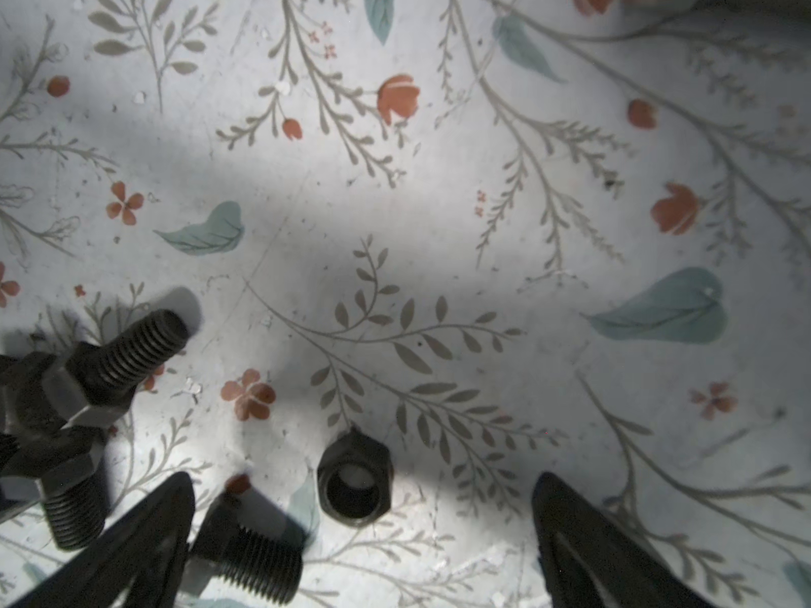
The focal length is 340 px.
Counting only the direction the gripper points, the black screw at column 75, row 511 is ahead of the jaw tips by 8 millimeters.
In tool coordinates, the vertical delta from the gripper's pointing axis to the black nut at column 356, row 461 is 5 millimeters up.
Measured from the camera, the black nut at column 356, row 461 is 96 millimeters away.
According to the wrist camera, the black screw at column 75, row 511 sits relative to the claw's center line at 20 millimeters down.
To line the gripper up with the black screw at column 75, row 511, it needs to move 91 millimeters left.
